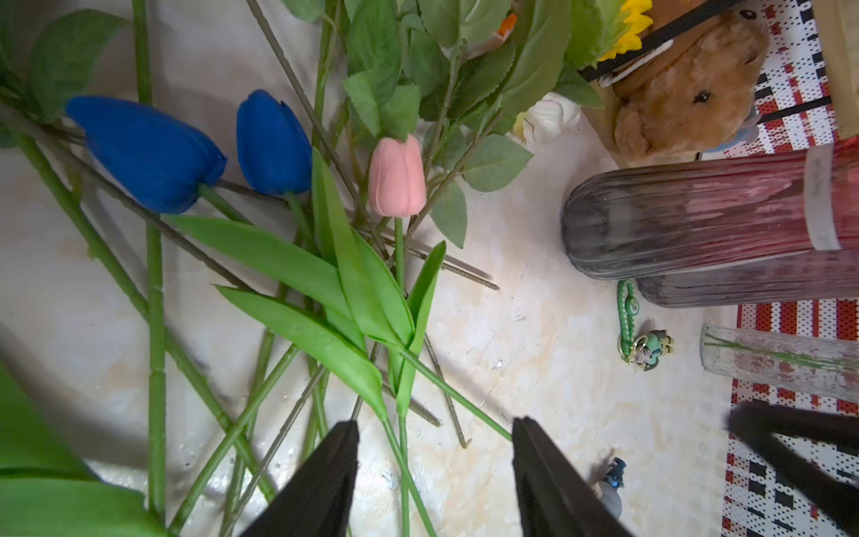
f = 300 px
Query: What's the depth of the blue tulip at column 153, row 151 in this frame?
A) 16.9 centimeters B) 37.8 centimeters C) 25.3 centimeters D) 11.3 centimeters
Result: D
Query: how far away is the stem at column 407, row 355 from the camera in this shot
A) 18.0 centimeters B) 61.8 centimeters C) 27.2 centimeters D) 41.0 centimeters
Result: A
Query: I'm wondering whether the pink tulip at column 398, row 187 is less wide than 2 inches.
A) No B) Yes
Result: B
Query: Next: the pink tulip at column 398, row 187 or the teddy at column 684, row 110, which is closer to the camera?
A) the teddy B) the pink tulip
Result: B
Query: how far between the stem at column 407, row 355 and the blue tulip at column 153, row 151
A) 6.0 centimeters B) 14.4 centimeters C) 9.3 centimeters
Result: B
